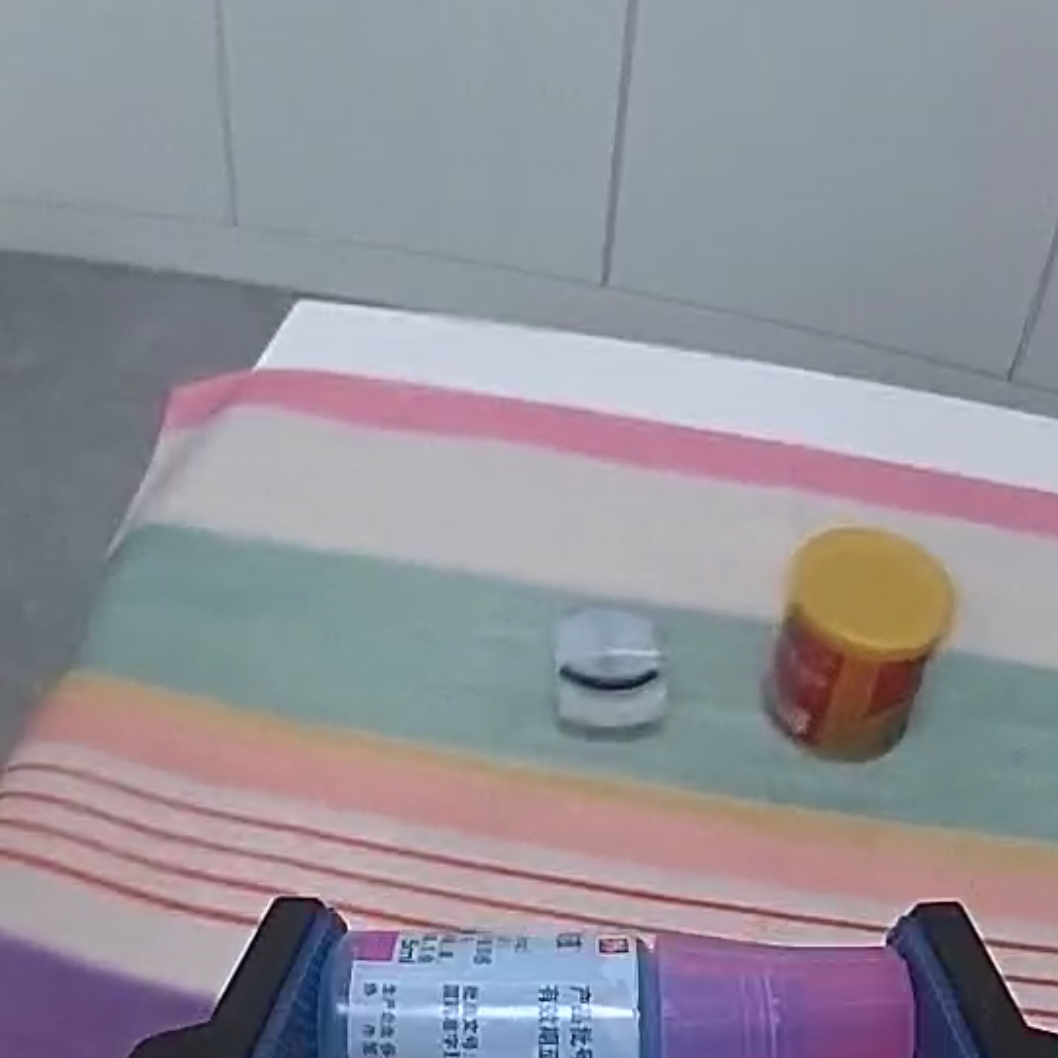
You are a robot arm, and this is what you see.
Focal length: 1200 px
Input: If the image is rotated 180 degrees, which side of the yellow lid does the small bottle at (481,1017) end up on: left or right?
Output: Right
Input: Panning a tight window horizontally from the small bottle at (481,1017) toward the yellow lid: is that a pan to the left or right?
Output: Right
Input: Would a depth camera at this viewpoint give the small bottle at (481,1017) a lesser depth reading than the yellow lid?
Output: Yes
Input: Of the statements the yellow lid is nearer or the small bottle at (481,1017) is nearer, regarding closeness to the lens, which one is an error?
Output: The yellow lid is nearer
